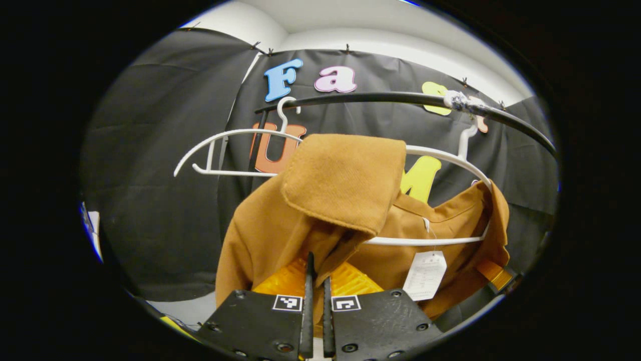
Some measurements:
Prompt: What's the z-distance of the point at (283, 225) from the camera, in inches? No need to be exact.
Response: 5

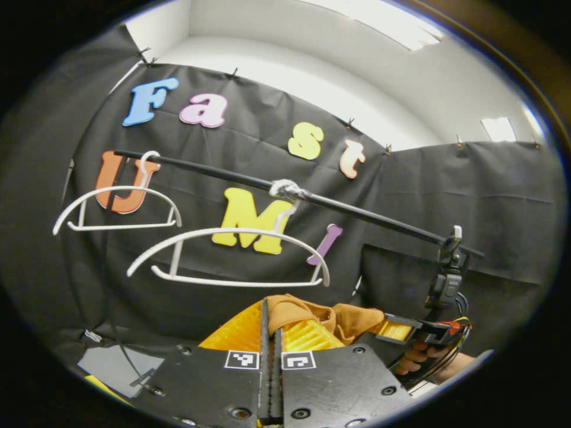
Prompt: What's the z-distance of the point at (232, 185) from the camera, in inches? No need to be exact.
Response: 32

